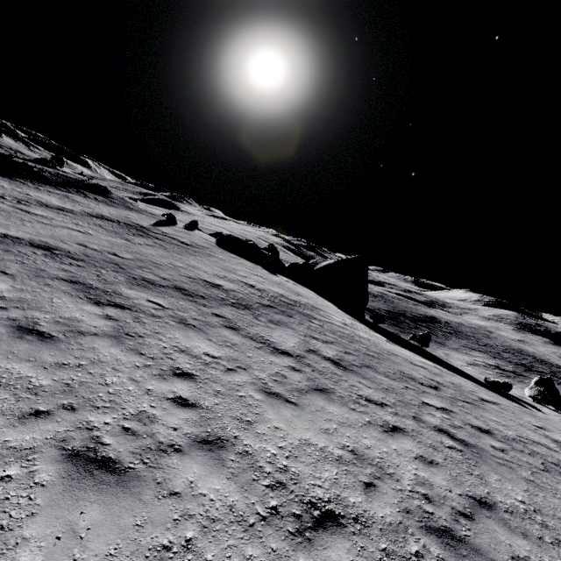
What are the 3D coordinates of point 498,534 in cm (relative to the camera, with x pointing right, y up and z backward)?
(406, -474, -523)

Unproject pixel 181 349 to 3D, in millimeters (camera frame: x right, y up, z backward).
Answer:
(-2788, -1928, -7859)

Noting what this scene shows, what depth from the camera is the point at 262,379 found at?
25.6 feet

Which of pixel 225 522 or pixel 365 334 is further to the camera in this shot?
pixel 365 334

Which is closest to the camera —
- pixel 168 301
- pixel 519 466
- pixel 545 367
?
pixel 519 466

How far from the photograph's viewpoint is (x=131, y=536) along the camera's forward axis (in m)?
3.28

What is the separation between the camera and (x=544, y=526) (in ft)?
19.2

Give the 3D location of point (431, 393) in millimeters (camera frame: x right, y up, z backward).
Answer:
(5976, -4452, -11086)

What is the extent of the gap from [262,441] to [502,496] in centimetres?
570

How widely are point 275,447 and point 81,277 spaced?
950 cm

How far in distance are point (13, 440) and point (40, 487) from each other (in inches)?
36.6

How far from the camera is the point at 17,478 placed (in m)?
3.46

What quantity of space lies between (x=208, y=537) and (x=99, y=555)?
3.93 feet

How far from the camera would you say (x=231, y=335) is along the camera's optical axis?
10023 millimetres

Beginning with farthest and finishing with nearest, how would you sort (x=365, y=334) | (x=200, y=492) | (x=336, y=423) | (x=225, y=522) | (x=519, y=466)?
1. (x=365, y=334)
2. (x=519, y=466)
3. (x=336, y=423)
4. (x=200, y=492)
5. (x=225, y=522)

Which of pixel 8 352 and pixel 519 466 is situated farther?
pixel 519 466

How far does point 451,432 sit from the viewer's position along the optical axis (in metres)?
8.45

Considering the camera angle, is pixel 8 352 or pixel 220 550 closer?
pixel 220 550

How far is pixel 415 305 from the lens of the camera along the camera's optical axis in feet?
260

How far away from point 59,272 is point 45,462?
28.1ft

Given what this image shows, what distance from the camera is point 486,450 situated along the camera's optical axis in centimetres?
812

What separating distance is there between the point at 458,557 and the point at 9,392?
774 cm

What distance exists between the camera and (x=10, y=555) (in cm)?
280
